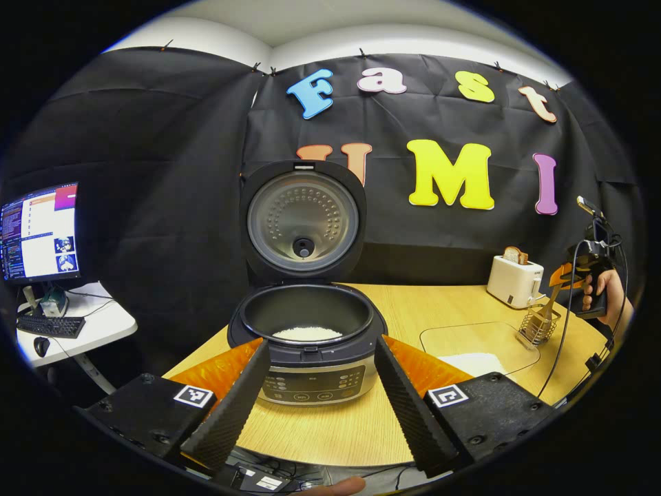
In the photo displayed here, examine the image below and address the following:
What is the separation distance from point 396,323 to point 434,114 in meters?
0.84

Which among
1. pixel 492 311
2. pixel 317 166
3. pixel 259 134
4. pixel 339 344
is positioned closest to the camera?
pixel 339 344

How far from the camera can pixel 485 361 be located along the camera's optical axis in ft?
0.92

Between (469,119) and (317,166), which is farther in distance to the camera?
(469,119)

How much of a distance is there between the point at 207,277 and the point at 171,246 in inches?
9.02

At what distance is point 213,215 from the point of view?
2.727 ft

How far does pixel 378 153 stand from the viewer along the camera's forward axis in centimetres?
74.3

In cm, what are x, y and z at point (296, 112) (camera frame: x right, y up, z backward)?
(-15.3, 70.4, -81.1)

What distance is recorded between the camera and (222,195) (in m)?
0.85

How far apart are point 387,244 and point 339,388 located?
650 millimetres

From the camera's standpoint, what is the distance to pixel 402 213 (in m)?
0.75

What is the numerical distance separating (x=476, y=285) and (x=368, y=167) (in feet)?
2.20

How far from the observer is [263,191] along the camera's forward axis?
0.32m

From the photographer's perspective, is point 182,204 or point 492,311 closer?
point 492,311

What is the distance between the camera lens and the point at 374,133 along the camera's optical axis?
735 millimetres

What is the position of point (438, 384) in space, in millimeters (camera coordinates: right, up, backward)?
(52, -73, -75)

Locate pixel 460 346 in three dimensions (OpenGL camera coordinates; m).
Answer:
(0.272, -0.232, -0.350)

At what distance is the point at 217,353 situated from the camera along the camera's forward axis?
1.062 feet

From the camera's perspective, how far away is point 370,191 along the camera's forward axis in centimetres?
77.6

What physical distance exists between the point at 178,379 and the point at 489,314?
67.4 centimetres

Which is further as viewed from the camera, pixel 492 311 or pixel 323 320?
pixel 492 311

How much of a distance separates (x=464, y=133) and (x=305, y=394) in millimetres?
944

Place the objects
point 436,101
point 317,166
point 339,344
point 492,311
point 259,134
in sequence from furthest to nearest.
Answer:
point 259,134 > point 436,101 > point 492,311 > point 317,166 > point 339,344
